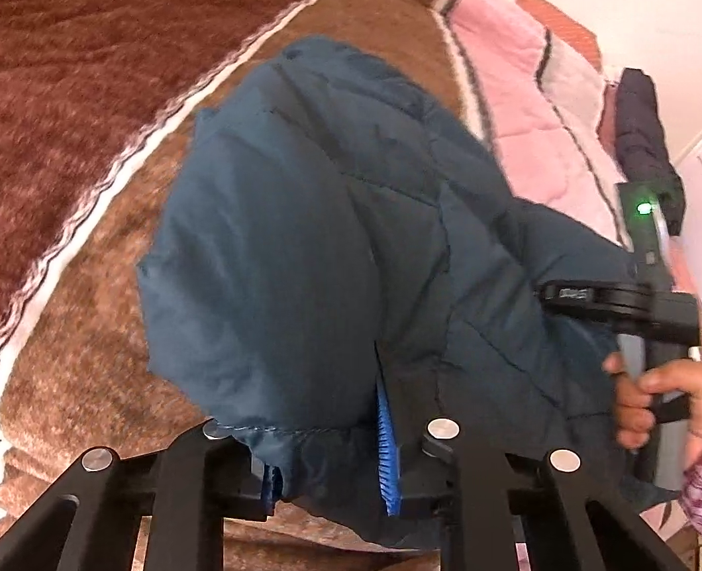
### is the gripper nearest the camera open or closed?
partly open, around some fabric

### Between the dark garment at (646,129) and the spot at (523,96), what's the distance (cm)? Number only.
71.5

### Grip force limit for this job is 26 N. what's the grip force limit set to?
The grip force limit is 26 N.

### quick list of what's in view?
dark teal padded garment, brown and pink bedding, dark rolled item, gripper jaws, another handheld device, a hand

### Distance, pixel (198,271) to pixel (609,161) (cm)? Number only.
132.5

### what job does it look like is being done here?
handling or folding a garment

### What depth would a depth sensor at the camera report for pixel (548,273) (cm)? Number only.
29.3

